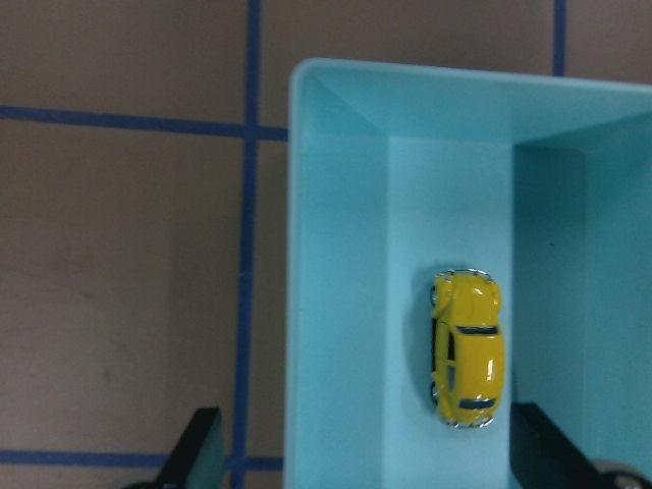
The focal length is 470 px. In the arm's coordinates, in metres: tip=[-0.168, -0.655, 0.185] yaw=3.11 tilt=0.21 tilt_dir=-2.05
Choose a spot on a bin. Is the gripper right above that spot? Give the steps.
Bin: pixel (336, 306)
Spot straight below the gripper: (323, 350)
Gap right in the picture: about 0.011 m
Gap up in the picture: about 0.032 m
Picture right, in the arm's axes = (cos(yaw), sin(yaw)) = (cos(3.11), sin(3.11)) = (-1.000, 0.032)
Picture up, in the arm's axes = (-sin(yaw), cos(yaw)) = (-0.032, -1.000)
Move = gap right * picture right + gap up * picture up = 0.011 * (-1.000, 0.032) + 0.032 * (-0.032, -1.000) = (-0.012, -0.032) m
Target = tip + move = (-0.168, -0.655) + (-0.012, -0.032) = (-0.180, -0.687) m
Distance to move = sqrt((-0.012)^2 + (-0.032)^2) = 0.034 m
Lined up (within 0.02 m)? 0.034 >= 0.02, so no
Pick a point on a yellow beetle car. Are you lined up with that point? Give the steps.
Yellow beetle car: pixel (467, 349)
Spot straight below the gripper: (323, 350)
Gap right in the picture: about 0.091 m
Gap up in the picture: about 0.003 m
Picture right, in the arm's axes = (cos(yaw), sin(yaw)) = (cos(3.11), sin(3.11)) = (-1.000, 0.032)
Picture up, in the arm's axes = (-sin(yaw), cos(yaw)) = (-0.032, -1.000)
Move = gap right * picture right + gap up * picture up = 0.091 * (-1.000, 0.032) + 0.003 * (-0.032, -1.000) = (-0.091, 0.000) m
Target = tip + move = (-0.168, -0.655) + (-0.091, 0.000) = (-0.259, -0.655) m
Distance to move = sqrt((-0.091)^2 + 0.000^2) = 0.091 m
Lined up (within 0.02 m)? 0.091 >= 0.02, so no
